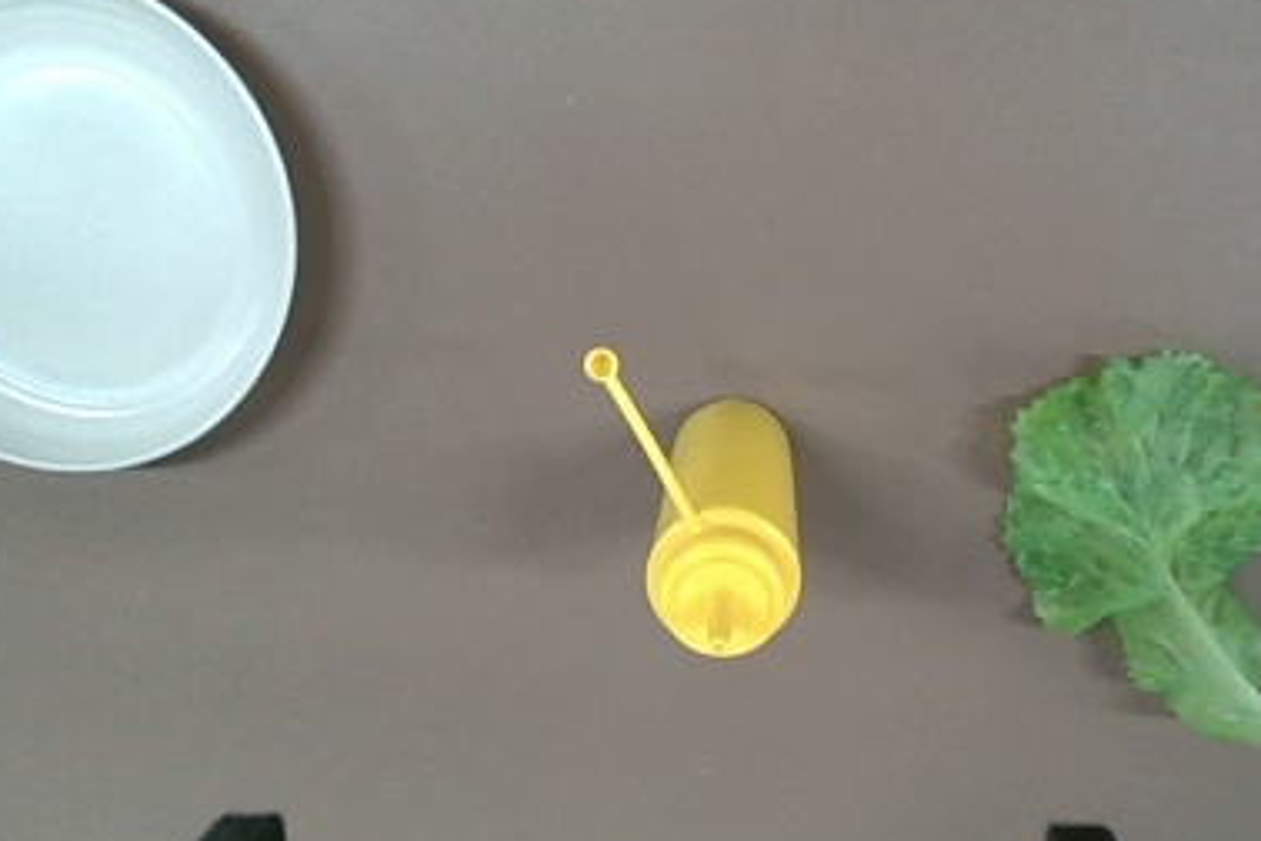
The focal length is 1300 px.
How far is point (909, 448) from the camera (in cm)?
53.1
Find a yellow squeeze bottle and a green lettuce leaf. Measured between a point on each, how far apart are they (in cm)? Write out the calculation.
Yellow squeeze bottle: at (722, 575), depth ≈ 38.5 cm
Green lettuce leaf: at (1149, 478), depth ≈ 51.1 cm
Offset across the image ≈ 16.6 cm
Depth offset = 51.1 − 38.5 = 12.6 cm
Total distance = √(offset across the image² + depth offset²) = √(16.6² + 12.6²) = 20.8 cm
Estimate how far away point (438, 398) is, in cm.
53.2
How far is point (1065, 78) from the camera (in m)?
0.493
